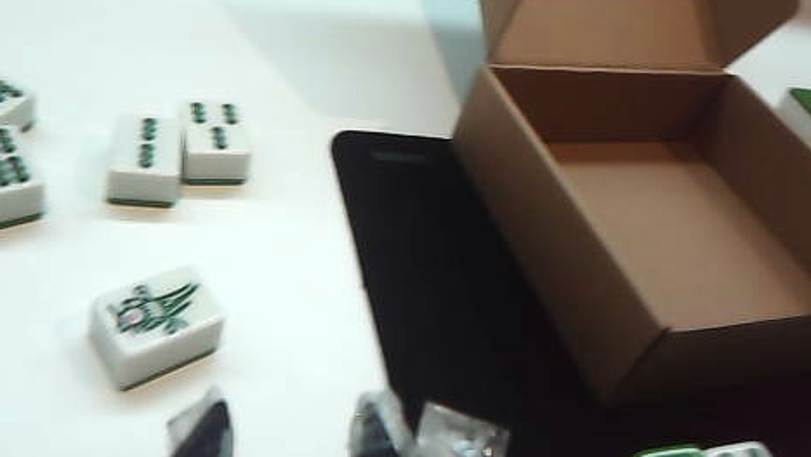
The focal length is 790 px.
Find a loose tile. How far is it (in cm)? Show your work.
Pixel: (153, 324)
Endpoints: (137, 281), (175, 369)
Apparent span = √((175 - 137)² + (369 - 281)²) = 96 px
Real span ≈ 3.8 cm
Distance from the camera = focal length × real span / apparent span = 790 × 3.8 / 96 = 31.3 cm
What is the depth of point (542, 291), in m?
0.398
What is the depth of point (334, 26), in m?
0.562
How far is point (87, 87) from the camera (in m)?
0.439
